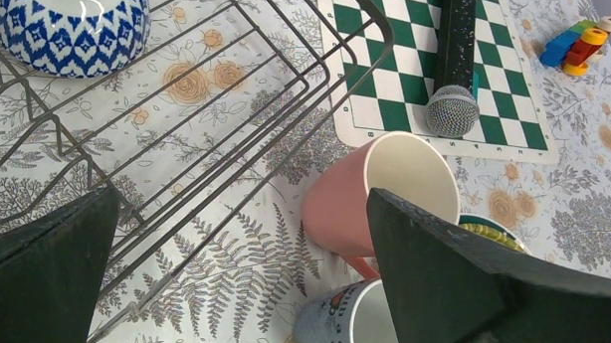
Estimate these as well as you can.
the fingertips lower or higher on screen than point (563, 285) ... Higher.
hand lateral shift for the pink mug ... Right: 115mm.
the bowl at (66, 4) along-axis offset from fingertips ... 158mm.
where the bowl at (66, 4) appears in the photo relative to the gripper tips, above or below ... Above.
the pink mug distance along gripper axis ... 112mm.
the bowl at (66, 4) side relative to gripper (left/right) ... Left.
